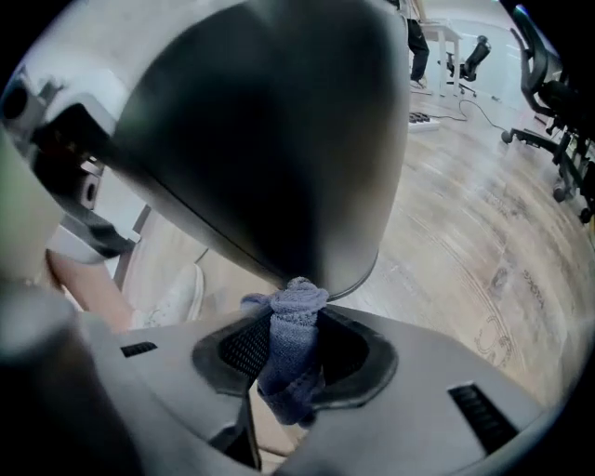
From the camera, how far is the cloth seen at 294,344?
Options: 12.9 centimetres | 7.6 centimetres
7.6 centimetres
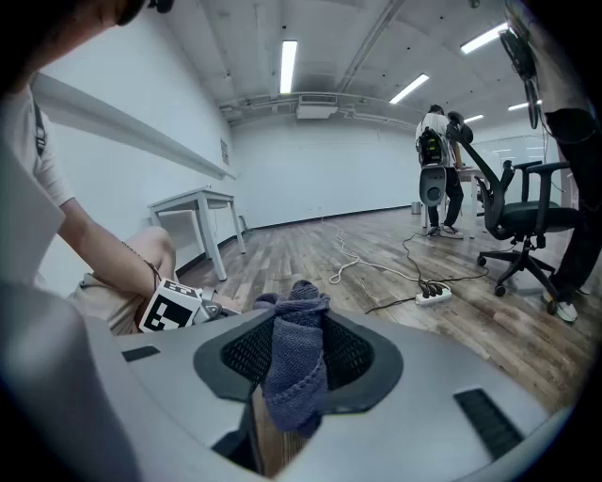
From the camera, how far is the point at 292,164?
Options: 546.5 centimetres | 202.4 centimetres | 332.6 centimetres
332.6 centimetres
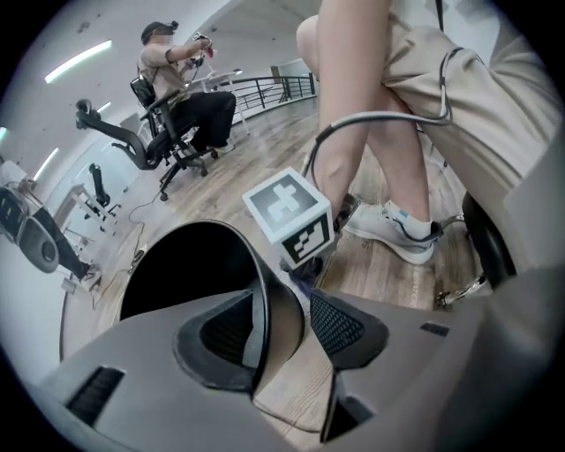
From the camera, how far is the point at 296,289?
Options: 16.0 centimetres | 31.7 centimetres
31.7 centimetres
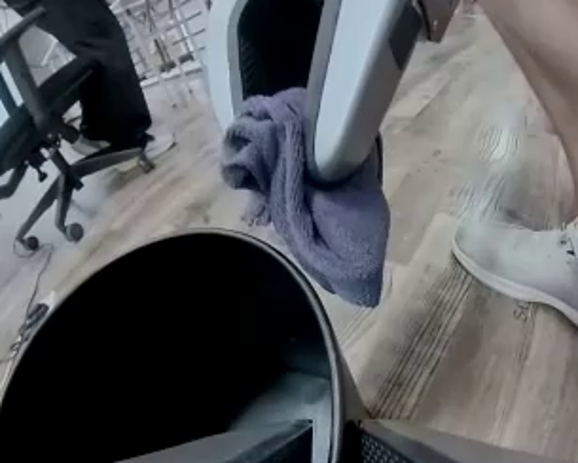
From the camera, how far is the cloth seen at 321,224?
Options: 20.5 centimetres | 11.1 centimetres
11.1 centimetres
